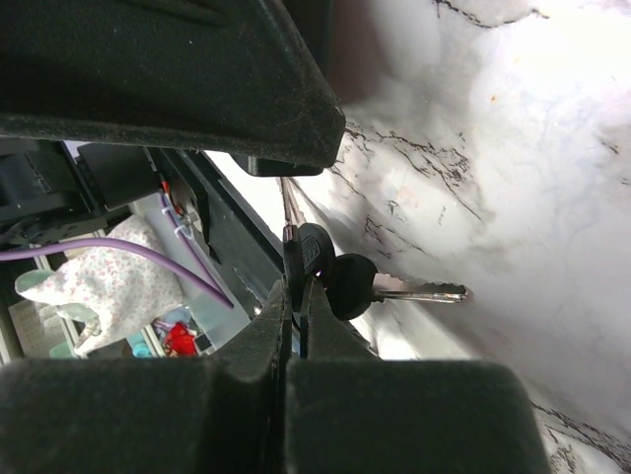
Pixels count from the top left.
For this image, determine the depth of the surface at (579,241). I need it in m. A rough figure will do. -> 0.08m.
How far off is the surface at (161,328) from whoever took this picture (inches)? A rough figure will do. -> 82in.
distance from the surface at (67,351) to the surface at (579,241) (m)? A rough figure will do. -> 2.41m.
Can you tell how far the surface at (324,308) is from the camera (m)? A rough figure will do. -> 0.11m.
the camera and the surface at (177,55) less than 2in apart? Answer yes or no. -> No.
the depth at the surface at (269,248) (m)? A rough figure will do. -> 0.27m.
